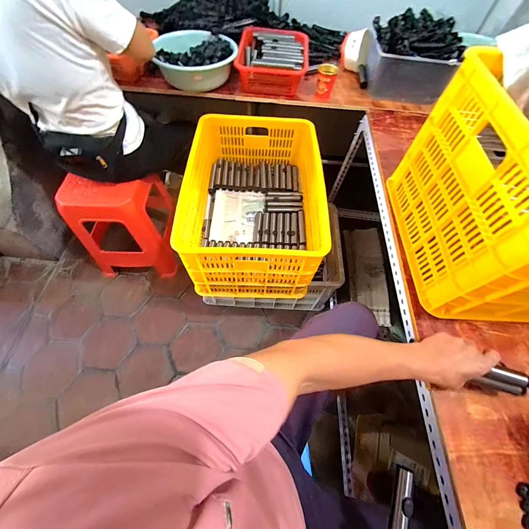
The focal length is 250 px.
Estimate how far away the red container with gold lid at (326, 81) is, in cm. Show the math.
Opposite edges: (330, 63), (320, 99)
Actual span ≈ 13.4 cm
Apparent span = √((330 - 320)² + (99 - 63)²) = 37 px
Distance = focal length · actual span / apparent span = 250 · 13.4 / 37 = 90.5 cm
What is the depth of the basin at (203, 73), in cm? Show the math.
Opposite edges: (152, 60), (234, 60)
Actual span ≈ 29.7 cm
Apparent span = 234 - 152 = 82 px
Distance = focal length · actual span / apparent span = 250 · 29.7 / 82 = 90.5 cm
